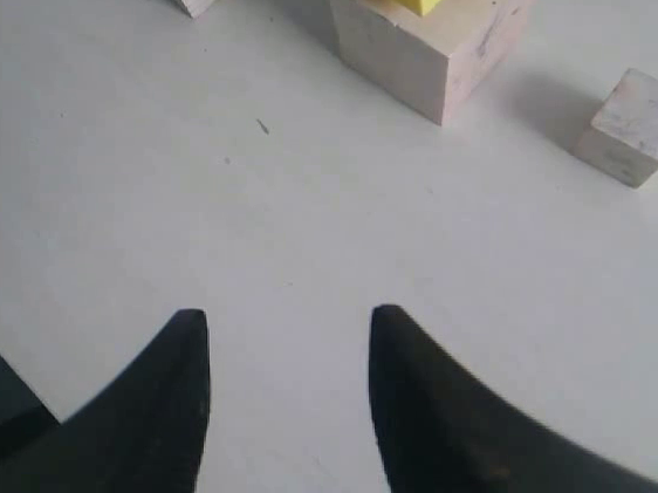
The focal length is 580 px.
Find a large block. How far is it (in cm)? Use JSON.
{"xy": [432, 59], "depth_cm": 29.5}
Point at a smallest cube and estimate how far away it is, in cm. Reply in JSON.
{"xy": [617, 144], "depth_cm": 29.3}
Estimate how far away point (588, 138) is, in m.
0.306
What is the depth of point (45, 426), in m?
0.397
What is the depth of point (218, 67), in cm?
40.5
